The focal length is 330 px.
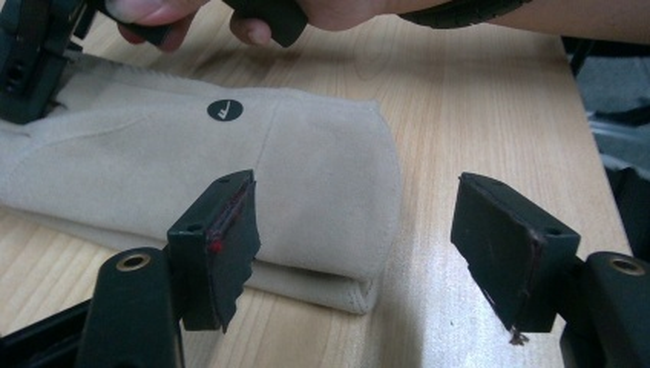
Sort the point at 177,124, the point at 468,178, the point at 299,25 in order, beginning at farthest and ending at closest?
the point at 299,25
the point at 177,124
the point at 468,178

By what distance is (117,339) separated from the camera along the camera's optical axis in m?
0.047

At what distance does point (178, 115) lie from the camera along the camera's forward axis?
0.455 ft

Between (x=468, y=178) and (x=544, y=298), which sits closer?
(x=544, y=298)

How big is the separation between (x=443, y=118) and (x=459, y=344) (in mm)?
117

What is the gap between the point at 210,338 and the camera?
4.69 inches

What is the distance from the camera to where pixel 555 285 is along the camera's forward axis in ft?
0.223

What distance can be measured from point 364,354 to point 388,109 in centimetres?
12.9

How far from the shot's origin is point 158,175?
0.129 meters

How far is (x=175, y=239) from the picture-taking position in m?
0.064

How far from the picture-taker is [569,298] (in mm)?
66

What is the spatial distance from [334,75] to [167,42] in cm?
9.6

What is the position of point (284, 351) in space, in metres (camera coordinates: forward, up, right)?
(0.116, -0.059, -0.014)

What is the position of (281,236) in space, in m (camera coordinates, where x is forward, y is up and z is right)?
(0.117, -0.018, -0.015)

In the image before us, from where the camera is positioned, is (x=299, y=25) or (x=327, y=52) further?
(x=327, y=52)

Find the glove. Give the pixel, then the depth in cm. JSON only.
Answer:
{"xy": [307, 177], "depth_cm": 12.9}

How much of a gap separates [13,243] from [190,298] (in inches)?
5.13

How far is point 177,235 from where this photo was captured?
0.064 meters
